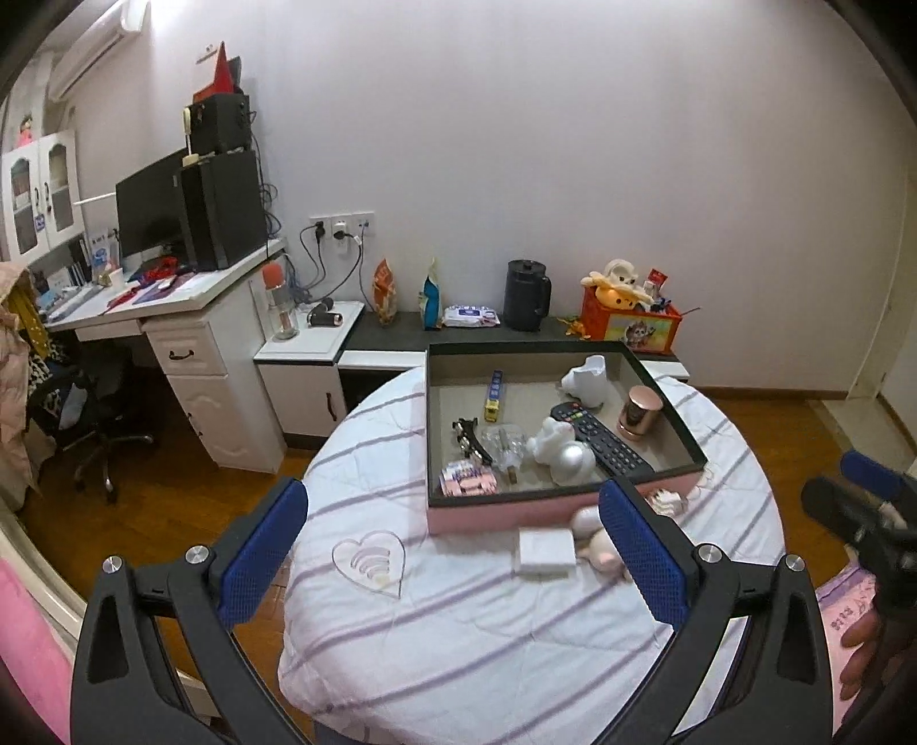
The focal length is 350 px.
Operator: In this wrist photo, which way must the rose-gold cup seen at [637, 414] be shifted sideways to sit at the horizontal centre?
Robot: Left.
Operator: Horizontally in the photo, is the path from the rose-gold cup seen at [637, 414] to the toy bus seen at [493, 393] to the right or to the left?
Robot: Left.
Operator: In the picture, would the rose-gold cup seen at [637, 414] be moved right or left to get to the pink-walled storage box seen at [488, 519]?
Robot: Left.
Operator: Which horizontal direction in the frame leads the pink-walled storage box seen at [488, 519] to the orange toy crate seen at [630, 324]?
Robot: Right.
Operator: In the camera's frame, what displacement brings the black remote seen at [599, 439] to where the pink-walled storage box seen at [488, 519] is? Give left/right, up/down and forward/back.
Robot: Left: 13.4 centimeters, down: 5.1 centimeters, back: 8.2 centimeters.
